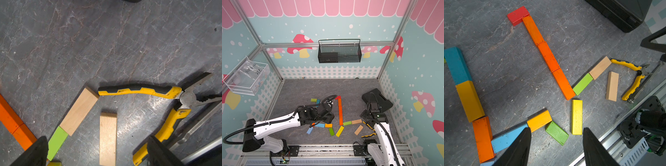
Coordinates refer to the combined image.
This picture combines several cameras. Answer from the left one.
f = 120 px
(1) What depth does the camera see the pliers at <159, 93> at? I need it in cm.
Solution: Roughly 18.7 centimeters from the viewpoint.
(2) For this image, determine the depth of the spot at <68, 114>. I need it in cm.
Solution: It's roughly 21.3 centimeters from the lens.
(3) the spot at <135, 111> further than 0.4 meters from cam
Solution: no
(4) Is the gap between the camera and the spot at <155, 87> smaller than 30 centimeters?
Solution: yes
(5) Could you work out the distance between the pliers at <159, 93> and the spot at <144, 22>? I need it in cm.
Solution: Around 10.5 centimeters.
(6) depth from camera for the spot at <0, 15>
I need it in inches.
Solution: About 8.3 inches.
